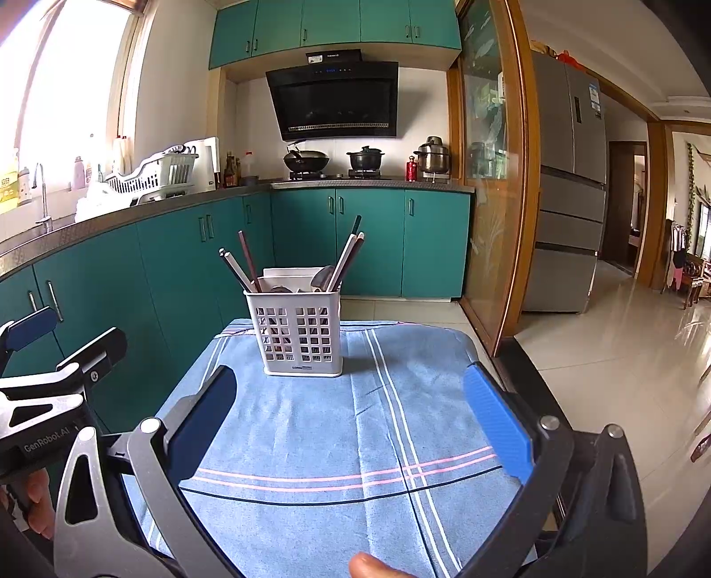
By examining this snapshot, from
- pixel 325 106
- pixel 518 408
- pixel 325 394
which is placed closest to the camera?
pixel 518 408

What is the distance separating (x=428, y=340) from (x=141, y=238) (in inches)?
33.11

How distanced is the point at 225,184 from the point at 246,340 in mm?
1592

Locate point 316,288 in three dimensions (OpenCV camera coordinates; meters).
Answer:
(-0.059, -0.001, 0.453)

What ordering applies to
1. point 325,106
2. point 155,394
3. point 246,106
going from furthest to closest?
point 246,106, point 325,106, point 155,394

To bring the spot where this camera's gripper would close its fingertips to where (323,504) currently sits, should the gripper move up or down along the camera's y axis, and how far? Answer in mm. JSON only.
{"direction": "down", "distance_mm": 207}

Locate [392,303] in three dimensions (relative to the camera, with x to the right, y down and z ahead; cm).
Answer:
(27.2, 10.0, 184.2)

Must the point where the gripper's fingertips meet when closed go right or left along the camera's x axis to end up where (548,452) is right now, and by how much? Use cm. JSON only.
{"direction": "right", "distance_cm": 5.4}

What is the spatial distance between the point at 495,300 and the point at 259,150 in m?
2.071

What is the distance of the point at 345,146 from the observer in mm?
1961

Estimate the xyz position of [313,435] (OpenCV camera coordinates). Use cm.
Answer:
(-5.4, 20.3, 34.0)

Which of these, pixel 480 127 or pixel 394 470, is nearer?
pixel 394 470

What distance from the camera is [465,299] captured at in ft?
5.792

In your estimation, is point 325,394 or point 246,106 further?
point 246,106

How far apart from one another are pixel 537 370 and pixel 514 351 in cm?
17.7

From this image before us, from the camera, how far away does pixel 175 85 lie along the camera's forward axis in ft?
3.610

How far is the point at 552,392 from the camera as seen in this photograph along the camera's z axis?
0.961 m

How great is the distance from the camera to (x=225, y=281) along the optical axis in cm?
118.5

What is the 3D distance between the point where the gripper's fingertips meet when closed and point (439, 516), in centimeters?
25.1

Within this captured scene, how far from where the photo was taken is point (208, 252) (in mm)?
1039

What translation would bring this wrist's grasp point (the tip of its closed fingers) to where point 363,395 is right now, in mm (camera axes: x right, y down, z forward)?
(17, 133, 281)

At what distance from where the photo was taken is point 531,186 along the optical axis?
3.288 ft

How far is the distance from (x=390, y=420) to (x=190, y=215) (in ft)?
3.187

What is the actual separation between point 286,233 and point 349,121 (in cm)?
99.0

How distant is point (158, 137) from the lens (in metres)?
1.127

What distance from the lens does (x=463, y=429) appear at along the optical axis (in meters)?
0.331

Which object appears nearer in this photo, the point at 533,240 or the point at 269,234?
the point at 533,240
